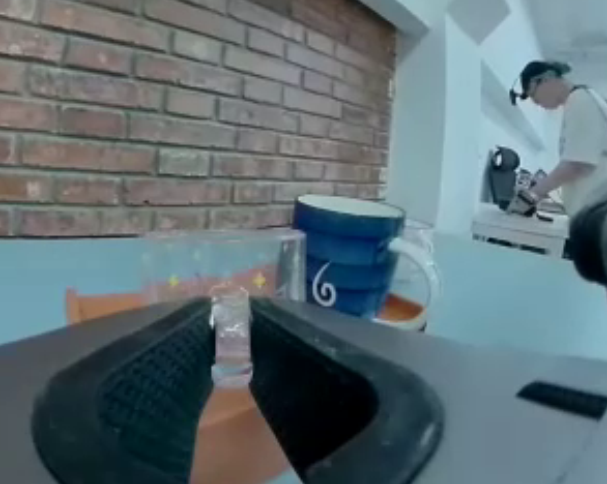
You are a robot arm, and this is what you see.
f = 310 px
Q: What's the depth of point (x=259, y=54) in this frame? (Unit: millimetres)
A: Depth: 604 mm.
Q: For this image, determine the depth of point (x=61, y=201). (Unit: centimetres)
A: Looks like 41.2 cm.
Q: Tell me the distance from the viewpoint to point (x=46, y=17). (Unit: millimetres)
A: Maybe 289 mm.
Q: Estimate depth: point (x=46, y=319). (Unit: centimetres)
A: Somewhere near 25.3 cm.
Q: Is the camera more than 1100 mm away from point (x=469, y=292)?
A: No.
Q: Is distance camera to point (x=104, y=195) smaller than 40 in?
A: Yes.
